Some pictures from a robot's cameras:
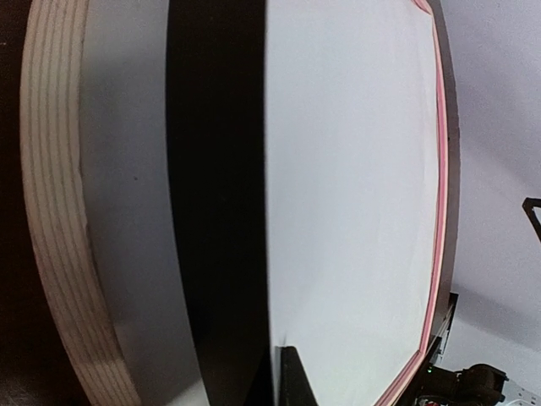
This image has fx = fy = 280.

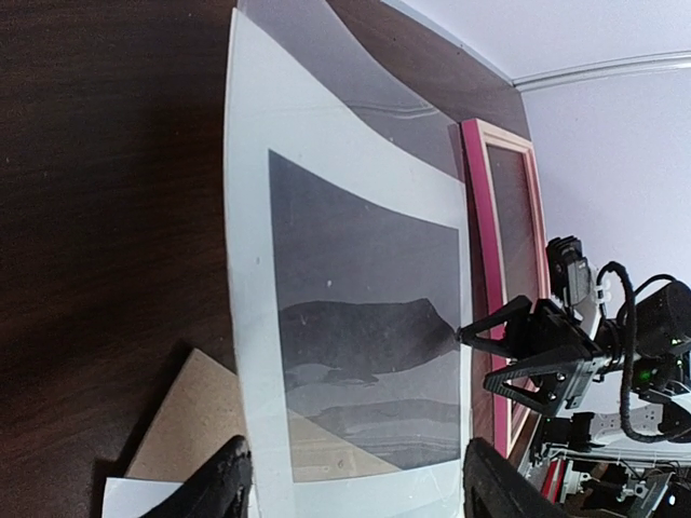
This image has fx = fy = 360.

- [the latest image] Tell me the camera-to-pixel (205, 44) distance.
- 13.6 cm
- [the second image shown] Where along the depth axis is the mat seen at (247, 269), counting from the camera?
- 15.6 cm
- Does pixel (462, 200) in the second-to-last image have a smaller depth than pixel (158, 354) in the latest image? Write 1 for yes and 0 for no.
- 0
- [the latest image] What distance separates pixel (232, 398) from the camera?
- 14.3 cm
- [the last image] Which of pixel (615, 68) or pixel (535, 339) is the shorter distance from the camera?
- pixel (535, 339)
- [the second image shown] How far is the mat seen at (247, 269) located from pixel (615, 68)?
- 86.0 cm
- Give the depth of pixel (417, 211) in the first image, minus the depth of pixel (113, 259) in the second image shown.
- 12.4 cm
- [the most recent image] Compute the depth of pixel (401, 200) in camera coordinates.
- 25.8 cm
